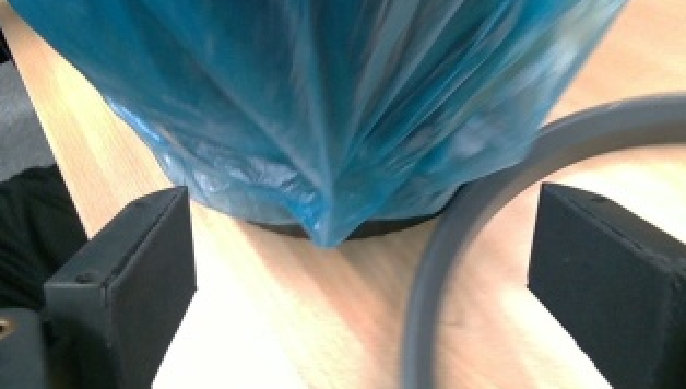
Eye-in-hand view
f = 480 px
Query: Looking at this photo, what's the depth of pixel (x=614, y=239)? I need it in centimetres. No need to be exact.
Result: 8 cm.
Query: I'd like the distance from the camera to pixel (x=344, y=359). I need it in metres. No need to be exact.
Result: 0.19 m.
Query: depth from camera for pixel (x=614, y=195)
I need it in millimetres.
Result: 219 mm.
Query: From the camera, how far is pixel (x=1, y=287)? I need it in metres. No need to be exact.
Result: 0.31 m.
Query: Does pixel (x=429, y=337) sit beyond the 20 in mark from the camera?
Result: Nope.
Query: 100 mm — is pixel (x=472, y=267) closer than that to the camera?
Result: Nope.
